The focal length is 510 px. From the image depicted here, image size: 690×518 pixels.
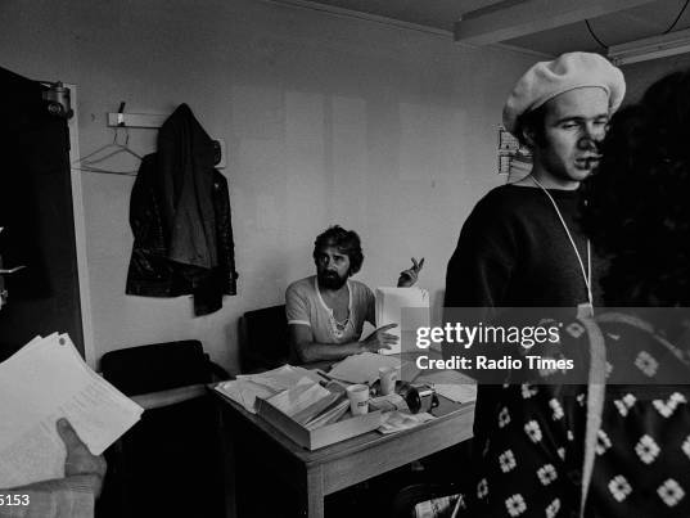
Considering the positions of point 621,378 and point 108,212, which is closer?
point 621,378

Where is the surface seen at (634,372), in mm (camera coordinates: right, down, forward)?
(335, 131, 604)

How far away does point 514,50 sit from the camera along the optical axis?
4743 mm

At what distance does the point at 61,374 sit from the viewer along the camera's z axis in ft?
3.51

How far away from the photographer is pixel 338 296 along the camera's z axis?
2.73m

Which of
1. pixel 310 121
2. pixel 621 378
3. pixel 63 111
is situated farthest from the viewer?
pixel 310 121

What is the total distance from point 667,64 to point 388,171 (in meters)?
2.78

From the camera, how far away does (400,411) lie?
68.1 inches

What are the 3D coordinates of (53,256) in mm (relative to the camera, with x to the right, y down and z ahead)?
(-1451, -13, 2504)

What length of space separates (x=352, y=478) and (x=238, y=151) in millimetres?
2234

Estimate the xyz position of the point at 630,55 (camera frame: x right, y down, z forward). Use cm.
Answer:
(240, -171, 438)

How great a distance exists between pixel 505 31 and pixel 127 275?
93.8 inches

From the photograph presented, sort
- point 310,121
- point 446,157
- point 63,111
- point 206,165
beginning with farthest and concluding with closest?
point 446,157, point 310,121, point 206,165, point 63,111

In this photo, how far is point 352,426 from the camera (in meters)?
1.57

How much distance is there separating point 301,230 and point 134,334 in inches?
49.4

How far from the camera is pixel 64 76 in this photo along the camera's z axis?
262 centimetres

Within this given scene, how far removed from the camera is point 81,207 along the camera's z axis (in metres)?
2.74

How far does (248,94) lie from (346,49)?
842 millimetres

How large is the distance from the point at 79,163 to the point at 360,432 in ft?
6.97

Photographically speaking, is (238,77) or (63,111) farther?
(238,77)

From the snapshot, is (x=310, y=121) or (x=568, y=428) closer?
(x=568, y=428)

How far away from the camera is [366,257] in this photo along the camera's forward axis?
3.86 m

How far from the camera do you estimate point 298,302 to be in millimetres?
2611
